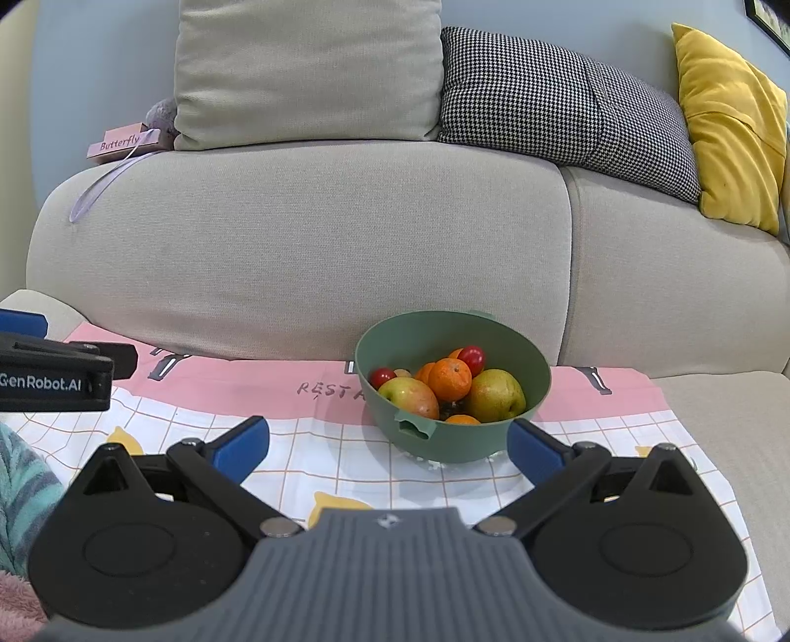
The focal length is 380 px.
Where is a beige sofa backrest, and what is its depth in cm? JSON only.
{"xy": [316, 237], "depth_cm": 43.7}
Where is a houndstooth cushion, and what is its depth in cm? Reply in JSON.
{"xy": [553, 94], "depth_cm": 41.8}
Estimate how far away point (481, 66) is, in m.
0.427
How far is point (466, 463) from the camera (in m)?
0.348
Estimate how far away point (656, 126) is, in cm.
41.8
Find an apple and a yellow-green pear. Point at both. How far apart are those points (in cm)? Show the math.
Apple: pixel (413, 395), depth ≈ 34.0 cm
Yellow-green pear: pixel (495, 395), depth ≈ 35.9 cm
Gap in the image plane ≈ 8.2 cm
Depth gap = 35.9 - 34.0 = 1.9 cm
Straight-line distance = √(gap in the image plane² + depth gap²) = √(8.2² + 1.9²) = 8.4 cm
